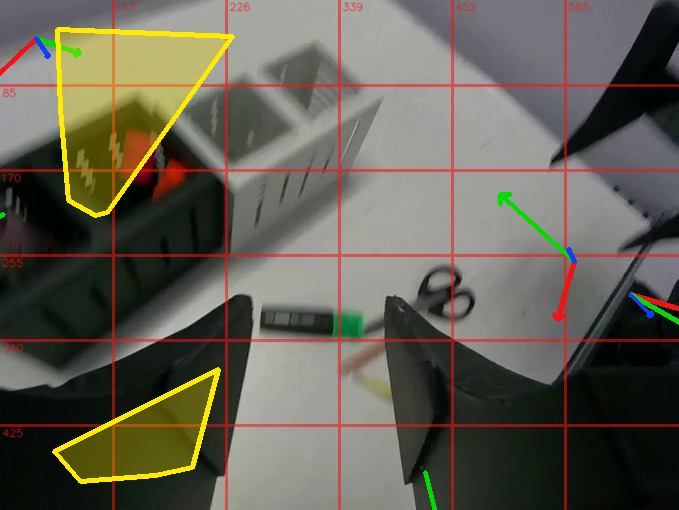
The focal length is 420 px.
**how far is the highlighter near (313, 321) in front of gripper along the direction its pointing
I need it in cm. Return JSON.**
{"value_cm": 13.5}

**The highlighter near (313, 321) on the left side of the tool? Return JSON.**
{"value": true}

